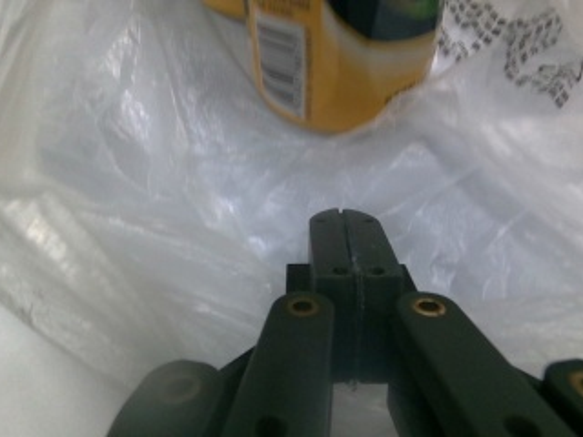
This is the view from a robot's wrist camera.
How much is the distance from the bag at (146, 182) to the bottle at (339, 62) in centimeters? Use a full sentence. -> The straight-line distance between the bag at (146, 182) and the bottle at (339, 62) is 6.7 cm.
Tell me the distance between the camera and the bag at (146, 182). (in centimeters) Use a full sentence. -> The distance from the camera to the bag at (146, 182) is 12.2 cm.
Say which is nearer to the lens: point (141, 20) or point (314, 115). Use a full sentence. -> Checking point (141, 20) against point (314, 115), the one with less depth is point (314, 115).
